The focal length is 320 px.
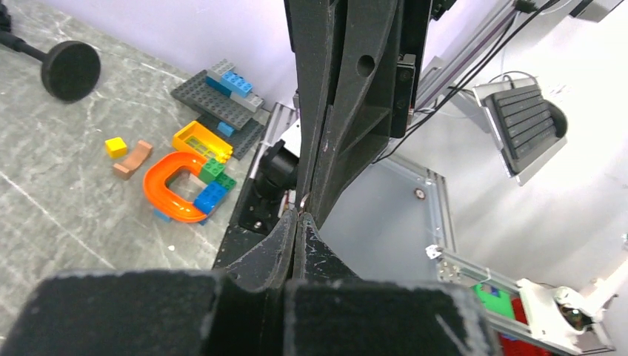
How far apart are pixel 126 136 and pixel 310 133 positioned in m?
0.570

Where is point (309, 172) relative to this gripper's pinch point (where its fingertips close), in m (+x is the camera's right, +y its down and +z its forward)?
(0.005, -0.021, 0.007)

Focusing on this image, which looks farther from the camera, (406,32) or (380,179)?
(380,179)

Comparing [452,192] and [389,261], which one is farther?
[452,192]

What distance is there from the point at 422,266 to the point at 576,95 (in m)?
0.664

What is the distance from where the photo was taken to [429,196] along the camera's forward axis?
945mm

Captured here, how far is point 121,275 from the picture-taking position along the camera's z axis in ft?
0.111

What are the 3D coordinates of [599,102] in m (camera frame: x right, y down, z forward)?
(0.815, -0.220, 0.900)

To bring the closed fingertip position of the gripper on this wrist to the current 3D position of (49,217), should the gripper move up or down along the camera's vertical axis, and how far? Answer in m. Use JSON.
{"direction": "down", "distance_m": 0.038}

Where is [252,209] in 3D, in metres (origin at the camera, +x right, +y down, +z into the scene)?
(-0.118, 0.058, 0.629)

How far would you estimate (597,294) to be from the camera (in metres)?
0.754

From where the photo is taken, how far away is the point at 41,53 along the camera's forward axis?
55.6 centimetres

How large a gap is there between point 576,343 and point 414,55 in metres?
0.994

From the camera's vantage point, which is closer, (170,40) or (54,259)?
(54,259)

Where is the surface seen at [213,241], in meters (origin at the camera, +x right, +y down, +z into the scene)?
(-0.176, 0.108, 0.564)

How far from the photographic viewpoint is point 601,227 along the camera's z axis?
1.324 metres

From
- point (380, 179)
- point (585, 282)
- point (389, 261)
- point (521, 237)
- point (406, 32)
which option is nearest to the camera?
point (406, 32)

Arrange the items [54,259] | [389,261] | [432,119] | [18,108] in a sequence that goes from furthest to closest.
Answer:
[432,119] > [389,261] > [18,108] > [54,259]

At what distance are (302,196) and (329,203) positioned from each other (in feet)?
0.051

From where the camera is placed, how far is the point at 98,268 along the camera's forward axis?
1.509ft

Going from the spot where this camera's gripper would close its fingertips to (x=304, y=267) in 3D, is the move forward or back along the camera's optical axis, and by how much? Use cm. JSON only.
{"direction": "back", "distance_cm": 6.6}

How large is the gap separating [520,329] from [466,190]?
0.569m

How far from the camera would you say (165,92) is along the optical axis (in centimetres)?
70.4

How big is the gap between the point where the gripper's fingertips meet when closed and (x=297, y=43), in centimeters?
8.3

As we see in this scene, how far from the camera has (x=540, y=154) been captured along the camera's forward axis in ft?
2.137

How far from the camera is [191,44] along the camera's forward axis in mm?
757

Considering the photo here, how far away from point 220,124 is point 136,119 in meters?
0.161
